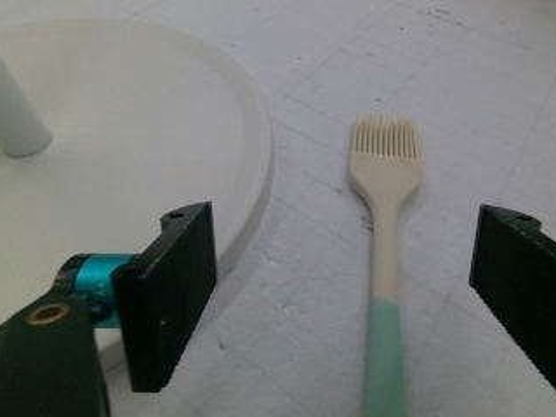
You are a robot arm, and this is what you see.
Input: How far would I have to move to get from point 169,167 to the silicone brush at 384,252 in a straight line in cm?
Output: 9.5 centimeters.
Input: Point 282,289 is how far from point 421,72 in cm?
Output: 16.2 centimeters.
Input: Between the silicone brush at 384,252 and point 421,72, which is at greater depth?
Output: Point 421,72.
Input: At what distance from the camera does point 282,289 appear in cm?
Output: 14.0 centimeters.
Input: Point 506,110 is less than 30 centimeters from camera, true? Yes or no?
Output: Yes.
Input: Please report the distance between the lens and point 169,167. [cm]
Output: 16.2 centimeters.
